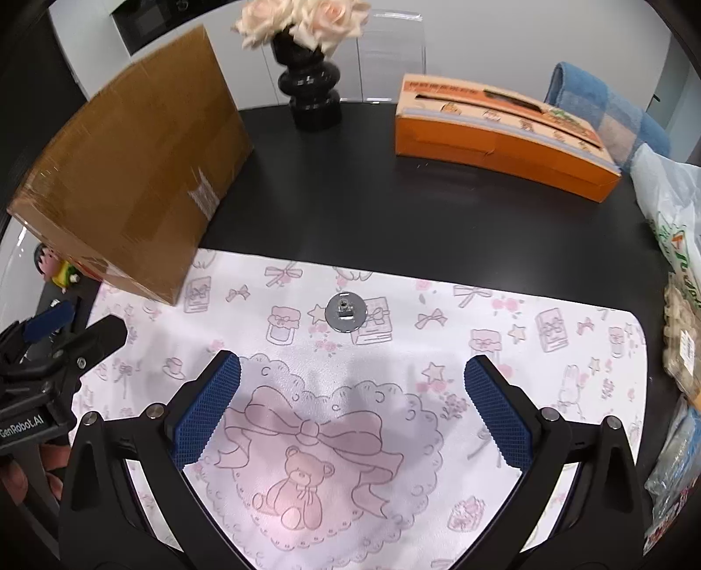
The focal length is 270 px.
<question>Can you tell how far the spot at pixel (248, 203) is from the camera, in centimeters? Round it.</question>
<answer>32 cm.</answer>
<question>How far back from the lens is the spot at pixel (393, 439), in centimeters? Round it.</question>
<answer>19 cm.</answer>
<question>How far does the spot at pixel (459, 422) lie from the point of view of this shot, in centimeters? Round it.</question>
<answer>19 cm.</answer>
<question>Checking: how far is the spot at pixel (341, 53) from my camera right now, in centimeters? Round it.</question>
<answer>84 cm.</answer>
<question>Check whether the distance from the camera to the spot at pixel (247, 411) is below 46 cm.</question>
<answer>Yes.</answer>
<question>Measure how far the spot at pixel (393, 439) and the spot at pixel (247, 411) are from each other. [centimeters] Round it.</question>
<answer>13 cm.</answer>
